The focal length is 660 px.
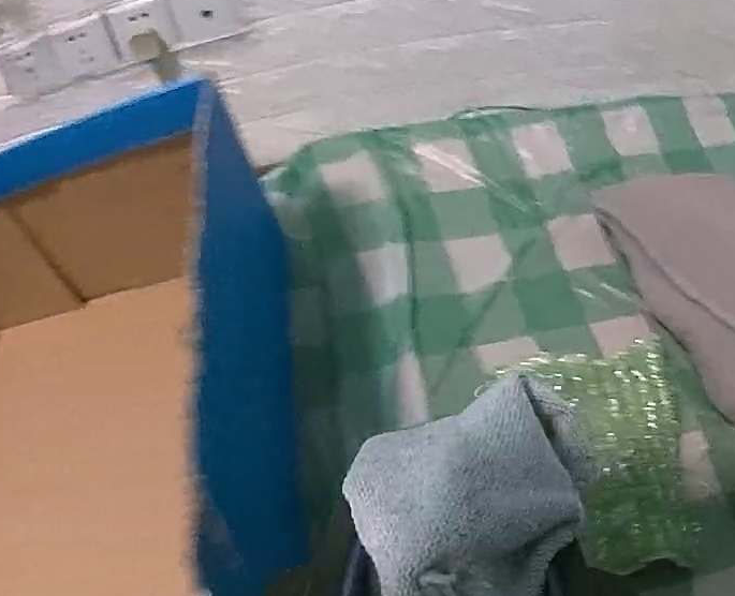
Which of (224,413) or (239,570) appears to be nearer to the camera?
(239,570)

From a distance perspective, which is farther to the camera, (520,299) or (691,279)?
(520,299)

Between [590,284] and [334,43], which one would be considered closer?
[590,284]

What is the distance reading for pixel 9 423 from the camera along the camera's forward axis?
32.0 cm

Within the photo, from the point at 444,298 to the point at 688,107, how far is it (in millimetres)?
215

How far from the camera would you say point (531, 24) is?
79.9 cm

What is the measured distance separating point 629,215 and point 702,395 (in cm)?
10.1

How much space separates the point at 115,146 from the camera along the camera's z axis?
0.28 m

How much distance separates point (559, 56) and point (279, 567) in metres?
0.82

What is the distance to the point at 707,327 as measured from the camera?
267 millimetres

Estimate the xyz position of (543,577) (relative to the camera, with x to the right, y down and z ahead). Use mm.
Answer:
(27, 44, 95)

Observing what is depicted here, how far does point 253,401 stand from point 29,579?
16.4 cm

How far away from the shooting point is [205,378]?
17.4 cm

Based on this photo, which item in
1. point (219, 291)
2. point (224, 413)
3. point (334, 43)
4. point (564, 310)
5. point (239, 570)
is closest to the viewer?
point (239, 570)

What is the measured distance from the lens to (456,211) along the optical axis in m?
0.35

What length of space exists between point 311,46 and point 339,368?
627 mm

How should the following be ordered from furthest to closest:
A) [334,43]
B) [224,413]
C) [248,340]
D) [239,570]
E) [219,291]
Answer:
[334,43]
[248,340]
[219,291]
[224,413]
[239,570]

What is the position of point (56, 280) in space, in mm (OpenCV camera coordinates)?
(-172, -12, 336)

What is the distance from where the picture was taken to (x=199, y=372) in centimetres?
16.9

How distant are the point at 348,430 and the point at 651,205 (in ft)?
0.65

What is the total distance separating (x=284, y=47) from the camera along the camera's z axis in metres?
0.81

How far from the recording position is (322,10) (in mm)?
767

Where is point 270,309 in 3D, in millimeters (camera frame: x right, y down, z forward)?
(-41, 5, 279)
